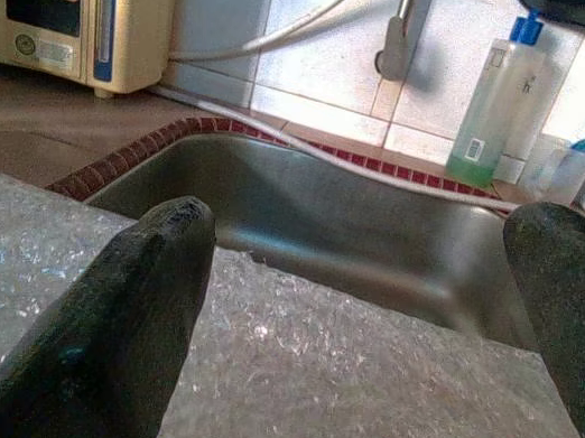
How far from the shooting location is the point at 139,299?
0.068m

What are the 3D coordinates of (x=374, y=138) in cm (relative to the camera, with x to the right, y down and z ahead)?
(11.0, -10.8, 58.9)

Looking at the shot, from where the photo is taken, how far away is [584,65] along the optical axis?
0.514 m

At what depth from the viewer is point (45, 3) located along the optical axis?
0.418m

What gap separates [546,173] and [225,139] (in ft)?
1.230

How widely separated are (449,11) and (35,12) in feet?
1.452

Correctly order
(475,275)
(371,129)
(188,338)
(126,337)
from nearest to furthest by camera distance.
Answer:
(126,337), (188,338), (475,275), (371,129)

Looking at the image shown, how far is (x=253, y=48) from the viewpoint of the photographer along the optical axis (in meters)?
0.560

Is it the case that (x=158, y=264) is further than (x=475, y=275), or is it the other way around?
(x=475, y=275)

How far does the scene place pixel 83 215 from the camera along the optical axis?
0.216 m

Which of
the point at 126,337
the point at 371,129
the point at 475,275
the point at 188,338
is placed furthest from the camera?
the point at 371,129

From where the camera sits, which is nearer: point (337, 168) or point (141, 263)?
point (141, 263)

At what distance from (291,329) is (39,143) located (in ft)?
0.929

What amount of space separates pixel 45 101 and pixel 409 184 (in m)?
0.385

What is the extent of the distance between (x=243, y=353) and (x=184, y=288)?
0.099 m

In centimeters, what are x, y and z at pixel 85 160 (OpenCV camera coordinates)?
(-16.0, -4.6, 35.4)

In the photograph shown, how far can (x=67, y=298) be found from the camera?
0.219 ft

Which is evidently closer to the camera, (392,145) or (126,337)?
(126,337)

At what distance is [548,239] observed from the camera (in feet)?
0.276

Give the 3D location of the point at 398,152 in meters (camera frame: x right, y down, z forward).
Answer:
(0.140, -0.088, 0.585)

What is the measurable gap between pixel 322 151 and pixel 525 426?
0.385m

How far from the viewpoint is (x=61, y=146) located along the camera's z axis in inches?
14.41

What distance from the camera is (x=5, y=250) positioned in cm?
19.0
